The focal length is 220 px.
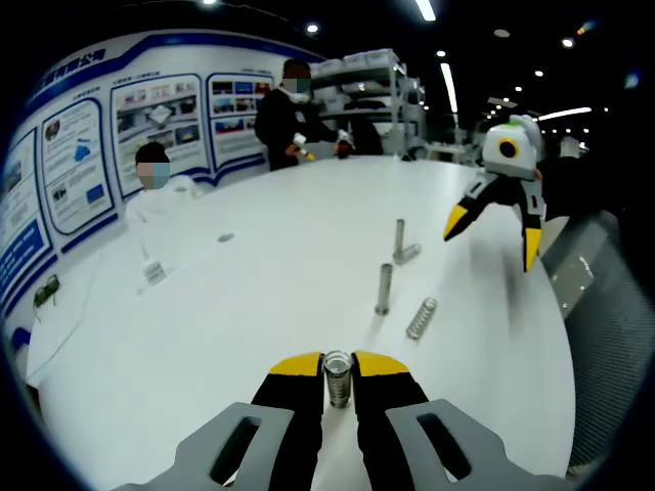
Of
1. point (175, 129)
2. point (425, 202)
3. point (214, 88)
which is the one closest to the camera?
point (425, 202)

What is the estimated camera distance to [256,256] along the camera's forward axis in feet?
1.113

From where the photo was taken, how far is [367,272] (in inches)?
11.22

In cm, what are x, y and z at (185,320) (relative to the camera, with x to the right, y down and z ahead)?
(-18.0, 8.6, 21.2)

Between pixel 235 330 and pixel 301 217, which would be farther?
pixel 301 217

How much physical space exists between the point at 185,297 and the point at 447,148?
5.820 meters

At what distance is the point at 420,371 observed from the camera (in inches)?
6.06

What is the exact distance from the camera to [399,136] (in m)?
2.283

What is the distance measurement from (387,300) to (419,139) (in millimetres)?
3569

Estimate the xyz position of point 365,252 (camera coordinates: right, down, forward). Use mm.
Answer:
(51, 2, 330)

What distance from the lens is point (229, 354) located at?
6.98 inches

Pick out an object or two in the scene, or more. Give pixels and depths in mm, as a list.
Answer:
- loose spring (421, 318): 205 mm

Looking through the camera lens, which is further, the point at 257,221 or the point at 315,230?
the point at 257,221

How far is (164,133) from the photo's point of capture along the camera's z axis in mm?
1261

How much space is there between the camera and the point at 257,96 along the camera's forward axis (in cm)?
193.2

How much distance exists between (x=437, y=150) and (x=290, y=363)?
5.765 m

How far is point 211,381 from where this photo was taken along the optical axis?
14.9 centimetres

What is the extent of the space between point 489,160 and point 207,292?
41.7 centimetres
